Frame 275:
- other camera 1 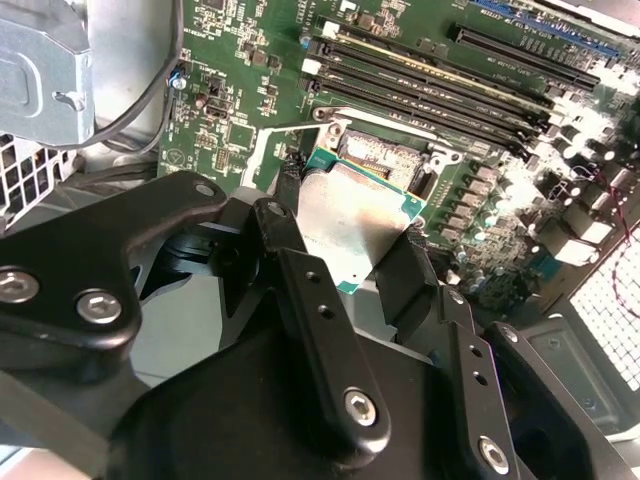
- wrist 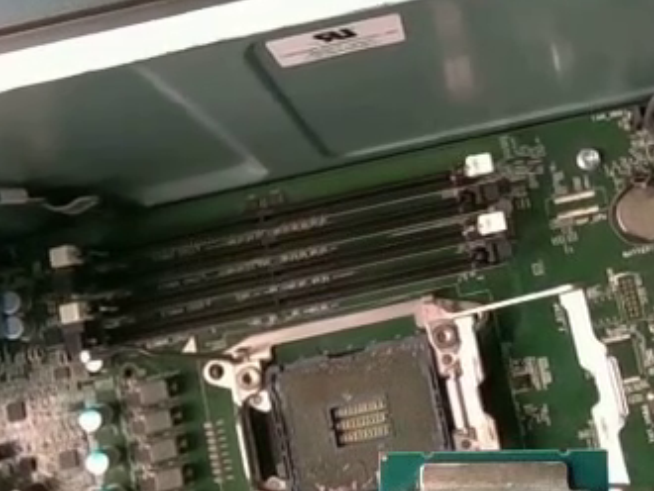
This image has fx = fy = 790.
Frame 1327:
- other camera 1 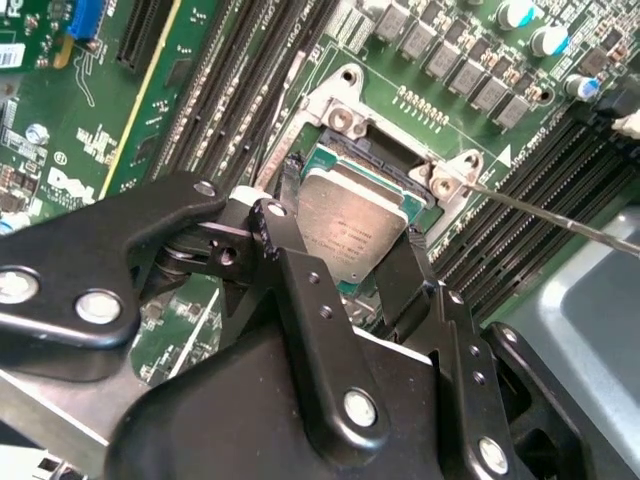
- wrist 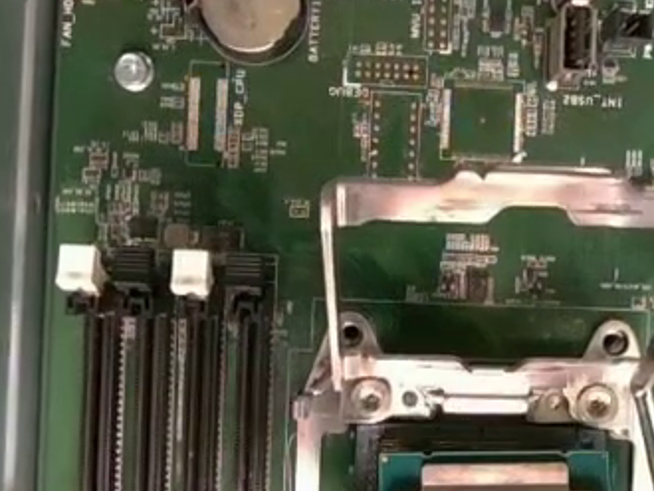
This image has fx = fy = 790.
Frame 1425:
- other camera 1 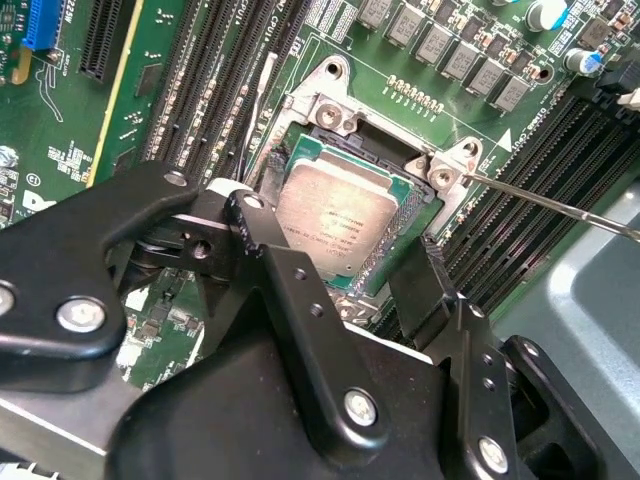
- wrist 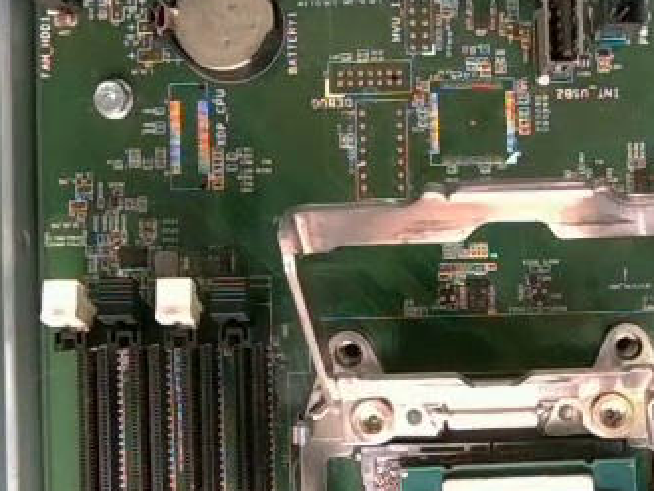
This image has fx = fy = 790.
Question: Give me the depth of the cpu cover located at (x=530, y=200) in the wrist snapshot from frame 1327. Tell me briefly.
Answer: About 16.0 cm from the camera.

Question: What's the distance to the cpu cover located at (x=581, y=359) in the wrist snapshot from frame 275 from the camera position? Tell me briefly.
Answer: About 26.5 cm from the camera.

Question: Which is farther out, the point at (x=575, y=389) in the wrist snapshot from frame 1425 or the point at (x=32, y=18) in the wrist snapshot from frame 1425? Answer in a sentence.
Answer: The point at (x=32, y=18) in the wrist snapshot from frame 1425 is deeper.

